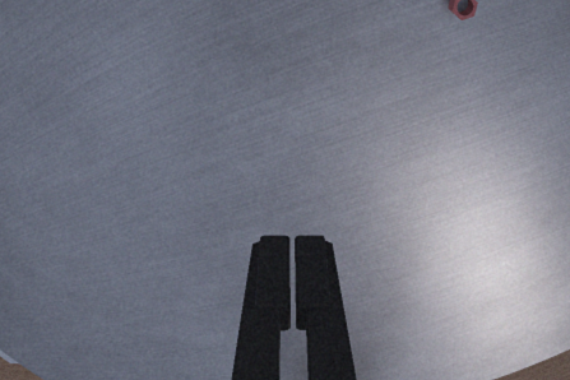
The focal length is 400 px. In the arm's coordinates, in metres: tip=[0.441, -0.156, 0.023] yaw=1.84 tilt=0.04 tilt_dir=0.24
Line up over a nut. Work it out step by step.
Nut: pixel (469, 8)
Where the gripper would land: (291, 88)
Gap right in the image ~ 0.068 m
Gap up in the image ~ 0.036 m
Image right, in the arm's axes = (cos(yaw), sin(yaw)) = (cos(1.84), sin(1.84)) = (-0.266, 0.964)
Image up, in the arm's axes = (-sin(yaw), cos(yaw)) = (-0.964, -0.266)
Move = gap right * image right + gap up * image up = 0.068 * (-0.266, 0.964) + 0.036 * (-0.964, -0.266) = (-0.053, 0.056) m
Goal = tip + move = (0.441, -0.156) + (-0.053, 0.056) = (0.388, -0.100) m
Length of the move = sqrt((-0.053)**2 + 0.056**2) = 0.077 m
Already lined up (within 0.02 m)? 0.077 >= 0.02, so no
